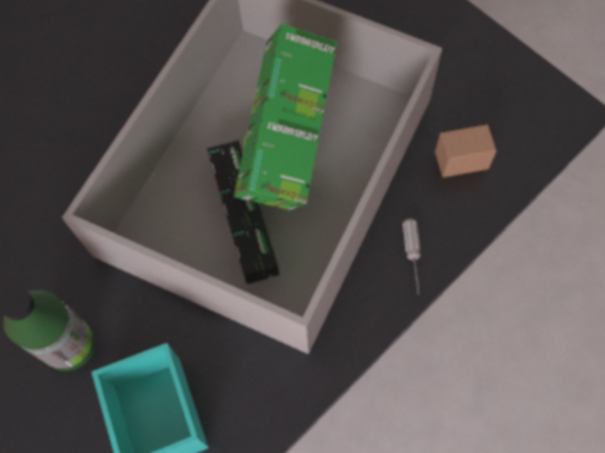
**Estimate depth: the box @ (243, 217). Give it in mm.**
925

**Estimate depth: the spot at pixel (347, 95). Give it in mm.**
1034

**Estimate depth: the bottle @ (46, 328). Give it in mm.**
781

**Estimate depth: the spot at pixel (329, 144). Give it in mm.**
1004

